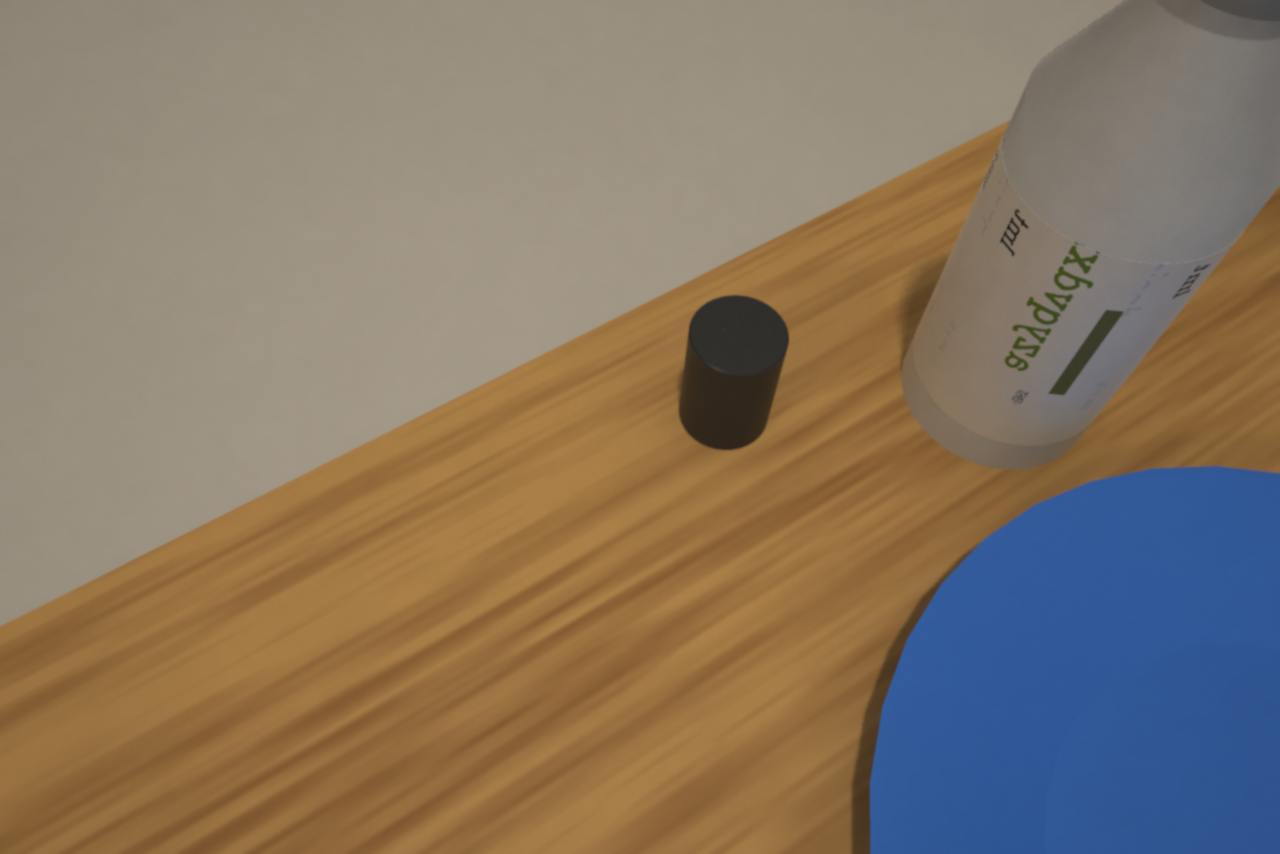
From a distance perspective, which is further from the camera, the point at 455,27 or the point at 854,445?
the point at 455,27

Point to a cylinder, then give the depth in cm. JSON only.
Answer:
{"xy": [731, 371], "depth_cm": 28.2}

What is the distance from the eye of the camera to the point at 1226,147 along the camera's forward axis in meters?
0.213

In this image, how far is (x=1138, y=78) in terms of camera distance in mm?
213

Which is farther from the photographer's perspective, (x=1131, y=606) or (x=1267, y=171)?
(x=1131, y=606)

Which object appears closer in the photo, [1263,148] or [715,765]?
[1263,148]

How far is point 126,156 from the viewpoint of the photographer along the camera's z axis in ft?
1.237

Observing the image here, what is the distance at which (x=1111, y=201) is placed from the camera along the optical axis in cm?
22.4

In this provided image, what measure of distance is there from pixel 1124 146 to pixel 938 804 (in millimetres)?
161

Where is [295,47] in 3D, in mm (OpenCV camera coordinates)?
(-142, -156, 413)

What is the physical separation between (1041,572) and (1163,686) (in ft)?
0.148

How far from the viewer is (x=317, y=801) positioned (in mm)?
259

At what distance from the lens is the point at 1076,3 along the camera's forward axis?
0.447m

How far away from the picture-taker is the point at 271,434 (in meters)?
0.316

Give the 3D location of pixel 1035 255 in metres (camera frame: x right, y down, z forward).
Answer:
(0.098, -0.042, 0.247)

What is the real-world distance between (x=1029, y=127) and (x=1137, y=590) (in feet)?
0.451

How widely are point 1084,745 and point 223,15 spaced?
0.420 m

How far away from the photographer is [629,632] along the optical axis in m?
0.285
